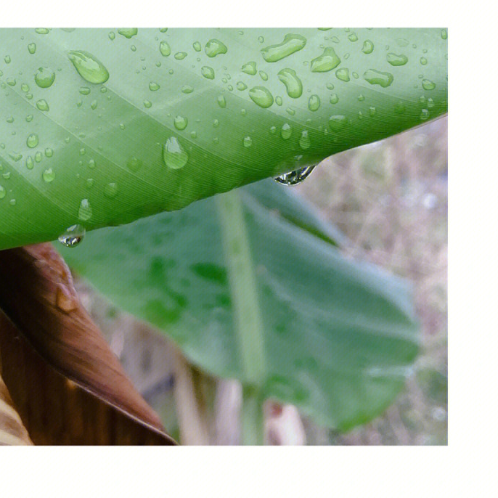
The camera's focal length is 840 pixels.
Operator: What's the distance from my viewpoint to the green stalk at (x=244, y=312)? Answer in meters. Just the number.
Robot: 0.490
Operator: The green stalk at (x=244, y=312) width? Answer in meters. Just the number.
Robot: 0.015
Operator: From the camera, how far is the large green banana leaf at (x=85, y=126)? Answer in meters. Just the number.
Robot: 0.272
